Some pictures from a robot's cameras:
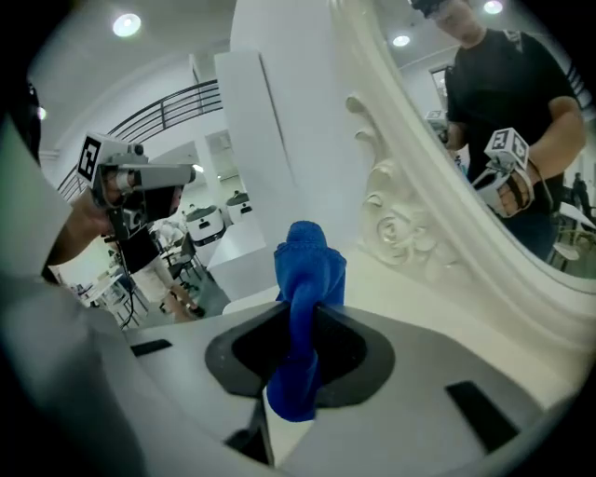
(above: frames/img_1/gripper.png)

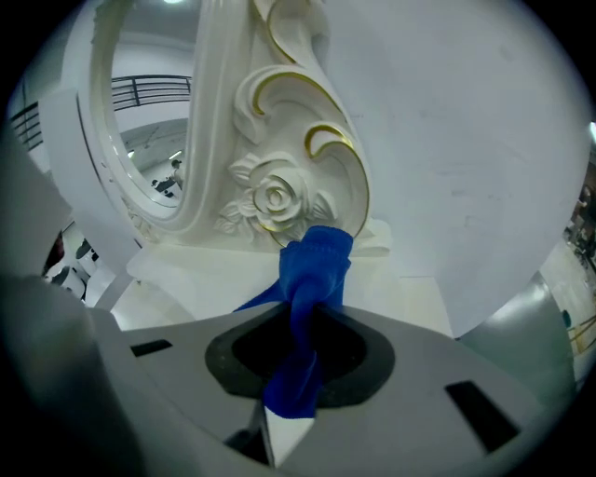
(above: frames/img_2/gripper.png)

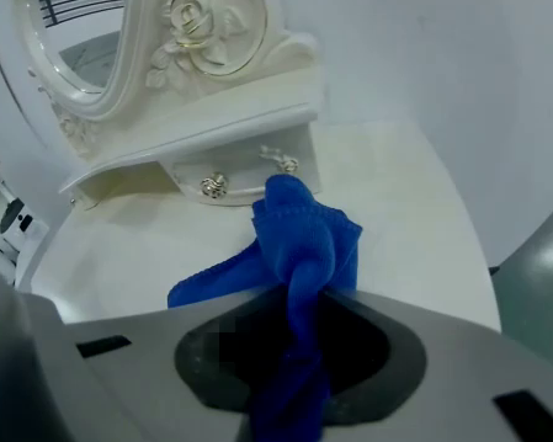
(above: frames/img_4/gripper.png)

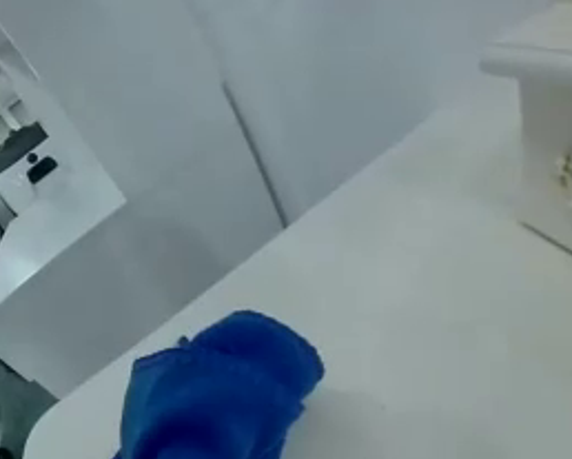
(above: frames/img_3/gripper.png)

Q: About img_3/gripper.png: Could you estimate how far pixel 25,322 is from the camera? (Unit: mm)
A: 433 millimetres
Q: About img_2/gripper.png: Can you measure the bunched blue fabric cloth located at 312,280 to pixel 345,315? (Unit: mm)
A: 33 millimetres
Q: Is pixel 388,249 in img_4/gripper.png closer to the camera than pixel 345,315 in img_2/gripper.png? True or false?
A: false
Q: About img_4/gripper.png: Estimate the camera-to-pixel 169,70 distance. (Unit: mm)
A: 198 millimetres
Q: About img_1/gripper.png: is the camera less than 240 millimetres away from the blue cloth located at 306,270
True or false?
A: true
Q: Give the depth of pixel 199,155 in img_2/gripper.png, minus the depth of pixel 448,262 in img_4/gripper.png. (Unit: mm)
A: 29 millimetres
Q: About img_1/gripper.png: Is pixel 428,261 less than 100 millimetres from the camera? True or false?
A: false
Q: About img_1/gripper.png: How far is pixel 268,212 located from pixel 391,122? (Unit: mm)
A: 665 millimetres
